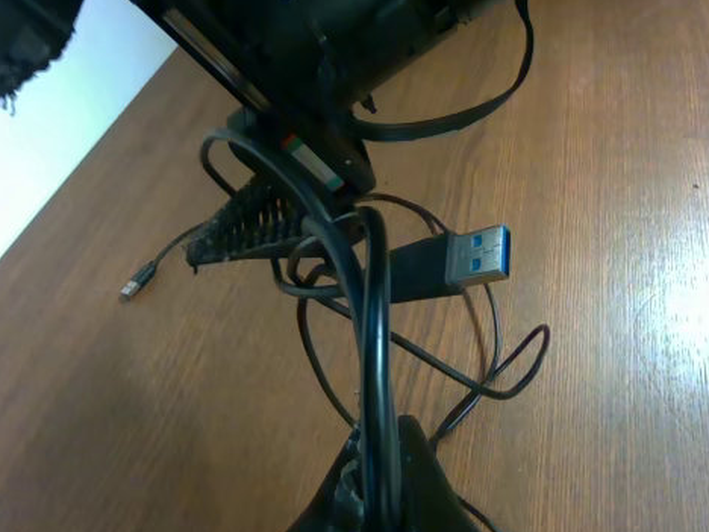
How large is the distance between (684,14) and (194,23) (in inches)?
22.63

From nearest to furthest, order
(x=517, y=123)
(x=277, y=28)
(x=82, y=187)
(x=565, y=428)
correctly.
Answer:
1. (x=277, y=28)
2. (x=565, y=428)
3. (x=517, y=123)
4. (x=82, y=187)

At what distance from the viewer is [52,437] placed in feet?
1.164

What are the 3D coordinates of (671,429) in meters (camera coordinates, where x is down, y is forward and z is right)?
(0.095, 0.267, 0.184)

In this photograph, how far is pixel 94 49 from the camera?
55.8cm

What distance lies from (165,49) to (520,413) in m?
0.622

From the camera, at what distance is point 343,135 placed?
17.7 cm

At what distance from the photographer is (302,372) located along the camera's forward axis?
13.47 inches

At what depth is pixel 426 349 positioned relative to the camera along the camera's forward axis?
1.087ft

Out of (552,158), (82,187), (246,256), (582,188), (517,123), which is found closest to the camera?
(246,256)

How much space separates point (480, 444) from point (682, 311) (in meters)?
0.162

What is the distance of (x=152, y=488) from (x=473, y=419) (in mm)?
205

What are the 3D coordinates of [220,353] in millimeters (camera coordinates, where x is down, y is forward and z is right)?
(64, 366, -96)

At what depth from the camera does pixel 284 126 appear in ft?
0.539

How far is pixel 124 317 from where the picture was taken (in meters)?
0.406

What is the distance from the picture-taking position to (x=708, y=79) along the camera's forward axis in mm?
431

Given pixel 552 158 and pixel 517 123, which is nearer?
pixel 552 158

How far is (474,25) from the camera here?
0.560 metres

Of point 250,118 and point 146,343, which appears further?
point 146,343

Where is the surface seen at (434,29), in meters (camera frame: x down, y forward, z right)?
(-0.075, 0.155, 0.026)

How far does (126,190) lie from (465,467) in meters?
0.413

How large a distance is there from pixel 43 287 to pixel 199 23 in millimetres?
390

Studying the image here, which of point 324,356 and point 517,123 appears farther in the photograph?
point 517,123
